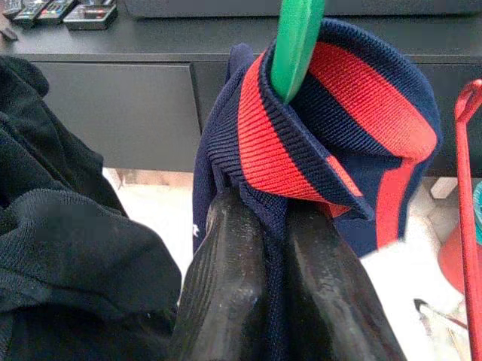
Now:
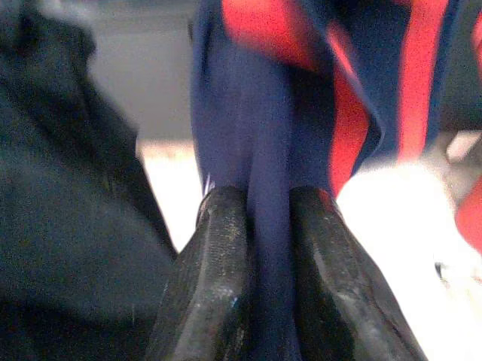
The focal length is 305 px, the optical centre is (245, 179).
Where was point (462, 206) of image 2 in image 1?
[444, 244]
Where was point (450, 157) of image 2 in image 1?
[435, 194]
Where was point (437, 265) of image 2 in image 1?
[416, 300]
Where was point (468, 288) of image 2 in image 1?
[445, 327]
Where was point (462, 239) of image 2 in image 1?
[442, 277]
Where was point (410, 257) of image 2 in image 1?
[391, 292]
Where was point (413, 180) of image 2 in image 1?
hidden
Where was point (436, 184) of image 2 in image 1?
[420, 221]
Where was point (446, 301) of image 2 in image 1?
[424, 339]
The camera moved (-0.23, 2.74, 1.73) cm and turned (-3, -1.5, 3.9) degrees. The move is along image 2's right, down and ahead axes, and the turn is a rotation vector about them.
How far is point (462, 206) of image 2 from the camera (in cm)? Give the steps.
Match in image 1: (444, 244)
Lens distortion: small
With the camera's turn undone = (444, 244) rotated by (3, 1.5, -3.9) degrees = (457, 214)
Parallax in y = 214 - 206 = 8 px, too small to triangulate
Estimated depth ≈ 85.7 cm
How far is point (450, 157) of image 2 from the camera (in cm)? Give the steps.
Match in image 1: (435, 194)
Lens distortion: small
With the camera's turn undone = (435, 194) rotated by (3, 1.5, -3.9) degrees = (446, 165)
Parallax in y = 165 - 157 = 8 px, too small to triangulate
Estimated depth ≈ 97.5 cm
